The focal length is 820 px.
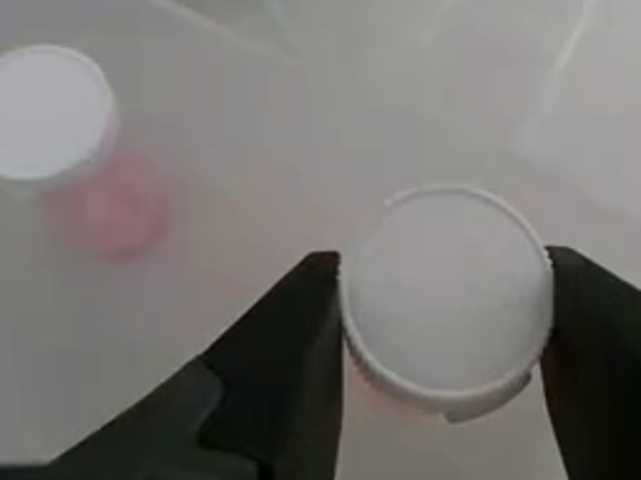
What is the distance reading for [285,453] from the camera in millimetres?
68

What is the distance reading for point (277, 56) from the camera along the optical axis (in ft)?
0.72

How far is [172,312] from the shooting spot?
0.662 feet

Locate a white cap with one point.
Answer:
(443, 297)

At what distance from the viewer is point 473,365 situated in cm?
9.5

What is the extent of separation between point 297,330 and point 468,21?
0.524ft

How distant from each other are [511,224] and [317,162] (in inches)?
4.54

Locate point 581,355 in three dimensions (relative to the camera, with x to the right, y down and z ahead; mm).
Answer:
(28, 12, 88)

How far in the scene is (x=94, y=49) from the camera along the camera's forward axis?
0.22 meters

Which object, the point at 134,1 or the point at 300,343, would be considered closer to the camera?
the point at 300,343

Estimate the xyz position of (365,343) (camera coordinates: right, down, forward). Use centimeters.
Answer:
(0.5, 1.2, 9.6)

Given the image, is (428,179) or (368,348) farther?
(428,179)

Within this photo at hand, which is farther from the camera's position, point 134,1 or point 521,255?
point 134,1

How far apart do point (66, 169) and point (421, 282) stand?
0.08 metres

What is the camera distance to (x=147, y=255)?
206 mm

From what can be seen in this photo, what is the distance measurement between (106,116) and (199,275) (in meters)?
0.07

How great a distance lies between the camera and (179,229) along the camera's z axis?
0.681 ft

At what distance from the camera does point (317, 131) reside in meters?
0.21
